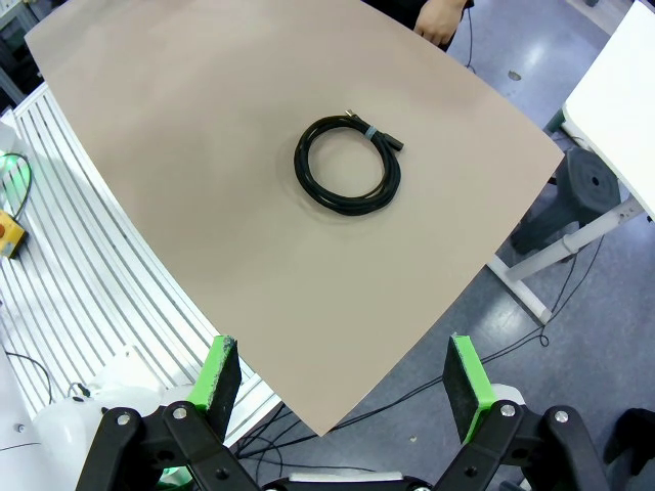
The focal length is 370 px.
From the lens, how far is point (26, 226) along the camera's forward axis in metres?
0.62

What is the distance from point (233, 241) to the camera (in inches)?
18.60

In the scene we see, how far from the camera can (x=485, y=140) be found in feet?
1.76

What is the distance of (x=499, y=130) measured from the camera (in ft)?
1.79

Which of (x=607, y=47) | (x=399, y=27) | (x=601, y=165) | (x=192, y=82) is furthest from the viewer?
(x=601, y=165)

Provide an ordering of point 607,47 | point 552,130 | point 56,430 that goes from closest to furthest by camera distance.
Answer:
point 56,430 → point 607,47 → point 552,130

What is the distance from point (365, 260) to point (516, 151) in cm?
31.7

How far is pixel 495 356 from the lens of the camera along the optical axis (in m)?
1.29

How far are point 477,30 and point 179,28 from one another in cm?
199.8

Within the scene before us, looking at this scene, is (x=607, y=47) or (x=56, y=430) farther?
(x=607, y=47)

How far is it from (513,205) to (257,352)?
16.44 inches

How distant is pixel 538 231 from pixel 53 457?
60.05 inches

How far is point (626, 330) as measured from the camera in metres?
1.33

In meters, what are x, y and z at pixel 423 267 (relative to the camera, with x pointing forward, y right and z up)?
(0.472, 0.122, -0.020)

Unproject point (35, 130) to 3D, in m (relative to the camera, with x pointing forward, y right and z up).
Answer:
(0.702, -0.767, 0.318)

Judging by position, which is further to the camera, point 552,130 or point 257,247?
point 552,130

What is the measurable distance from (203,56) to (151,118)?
153mm

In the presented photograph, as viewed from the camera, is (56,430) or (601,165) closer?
(56,430)

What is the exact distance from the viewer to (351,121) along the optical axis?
1.684ft

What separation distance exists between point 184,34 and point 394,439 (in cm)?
137.8

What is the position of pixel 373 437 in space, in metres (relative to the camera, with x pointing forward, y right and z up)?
(1.223, 0.157, -0.672)

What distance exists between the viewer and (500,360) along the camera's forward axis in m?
1.29

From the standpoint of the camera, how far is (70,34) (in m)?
0.61
